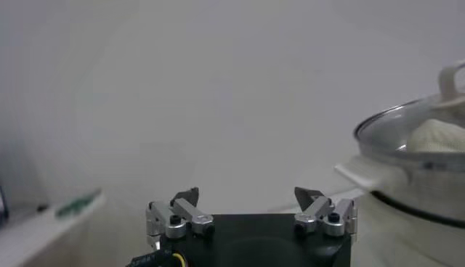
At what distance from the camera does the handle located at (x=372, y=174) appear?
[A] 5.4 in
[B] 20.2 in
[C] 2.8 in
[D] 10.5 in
[D]
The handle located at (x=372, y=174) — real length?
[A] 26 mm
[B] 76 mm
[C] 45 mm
[B]
